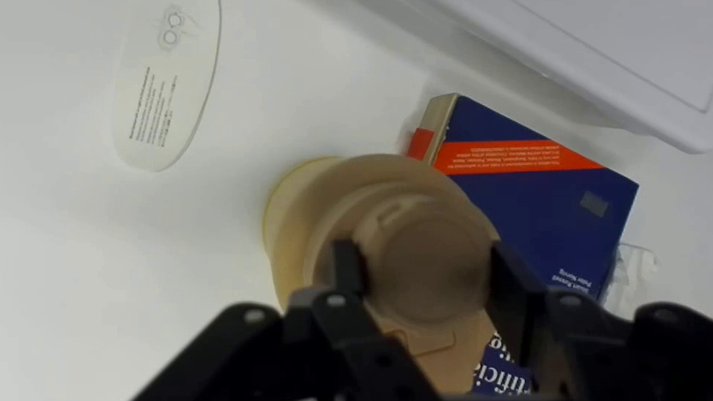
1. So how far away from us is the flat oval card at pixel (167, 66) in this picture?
38.6 centimeters.
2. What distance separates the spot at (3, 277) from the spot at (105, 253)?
7.0 centimeters.
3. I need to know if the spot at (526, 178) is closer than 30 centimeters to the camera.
No.
